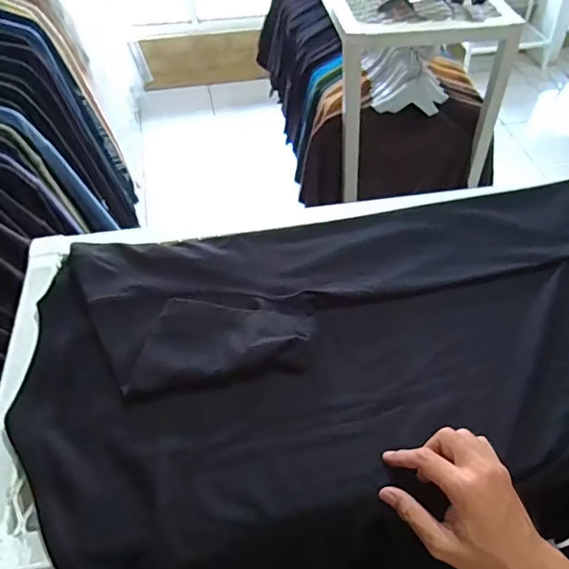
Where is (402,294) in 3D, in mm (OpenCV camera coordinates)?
(142, 13, 534)

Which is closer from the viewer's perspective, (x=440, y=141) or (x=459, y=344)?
(x=459, y=344)

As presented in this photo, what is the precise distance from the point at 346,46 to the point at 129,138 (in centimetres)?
180.1

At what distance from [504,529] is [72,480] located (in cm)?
37.7

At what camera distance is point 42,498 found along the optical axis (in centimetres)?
43.4

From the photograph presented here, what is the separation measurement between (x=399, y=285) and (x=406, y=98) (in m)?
0.746

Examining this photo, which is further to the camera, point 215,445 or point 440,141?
point 440,141

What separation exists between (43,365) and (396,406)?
369 millimetres

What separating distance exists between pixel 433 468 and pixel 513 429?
0.381 feet

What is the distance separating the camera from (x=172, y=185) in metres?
2.149

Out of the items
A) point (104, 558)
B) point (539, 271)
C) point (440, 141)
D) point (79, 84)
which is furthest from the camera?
point (79, 84)

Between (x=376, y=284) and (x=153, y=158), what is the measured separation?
2121mm

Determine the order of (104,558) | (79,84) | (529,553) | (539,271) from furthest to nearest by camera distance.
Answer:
1. (79,84)
2. (539,271)
3. (104,558)
4. (529,553)

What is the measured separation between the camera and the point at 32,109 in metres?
1.305

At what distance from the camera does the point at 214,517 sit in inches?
16.13

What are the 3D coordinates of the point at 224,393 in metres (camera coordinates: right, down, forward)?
(-0.058, 0.115, 0.484)

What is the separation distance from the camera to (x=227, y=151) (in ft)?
7.449

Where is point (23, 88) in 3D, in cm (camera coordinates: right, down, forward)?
(-62.2, -47.2, 131.5)

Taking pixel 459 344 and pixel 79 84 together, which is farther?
pixel 79 84

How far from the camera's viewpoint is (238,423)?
0.470 m

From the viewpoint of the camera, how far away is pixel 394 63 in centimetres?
116.6

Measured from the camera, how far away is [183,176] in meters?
2.198

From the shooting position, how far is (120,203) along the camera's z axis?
5.547ft
